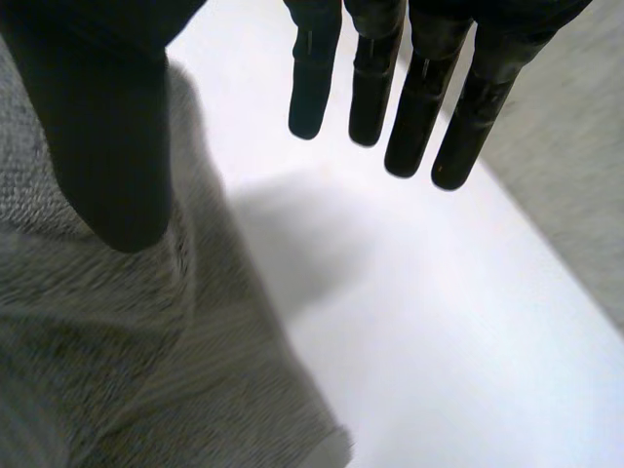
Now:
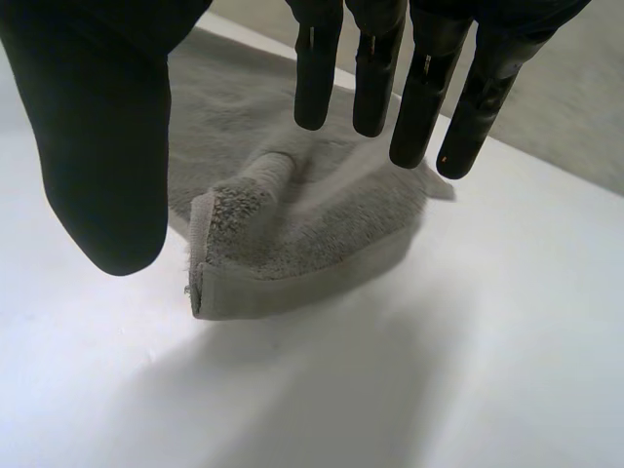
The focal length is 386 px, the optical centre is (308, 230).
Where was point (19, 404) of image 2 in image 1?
out of view
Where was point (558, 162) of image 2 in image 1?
[525, 190]
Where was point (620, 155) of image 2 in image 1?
[584, 209]
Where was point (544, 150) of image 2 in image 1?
[518, 173]
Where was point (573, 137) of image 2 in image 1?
[551, 173]
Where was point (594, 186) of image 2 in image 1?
[546, 229]
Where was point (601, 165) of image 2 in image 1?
[562, 211]
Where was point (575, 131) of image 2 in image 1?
[557, 167]
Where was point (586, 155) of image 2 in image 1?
[554, 195]
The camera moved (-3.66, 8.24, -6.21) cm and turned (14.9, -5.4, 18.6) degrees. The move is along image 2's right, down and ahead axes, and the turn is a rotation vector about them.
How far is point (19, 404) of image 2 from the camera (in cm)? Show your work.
Match in image 1: out of view, so can't triangulate
Depth by eye ~ 29.1 cm
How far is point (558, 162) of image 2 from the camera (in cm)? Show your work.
Match in image 1: (525, 190)
Lens distortion: small
With the camera's turn undone = (525, 190) rotated by (-14.9, 5.4, -18.6) degrees = (562, 213)
Disparity in y = 213 - 162 = 51 px
Pixels from centre = 213 - 230 = -17 px
Depth = (focal length * move down - pixels from centre * move ahead) / disparity = (386 * 8.24 - (-17) * (-6.21)) / 51 = (3180.64 - 105.57) / 51 = 3075.07 / 51 = 60.3 cm
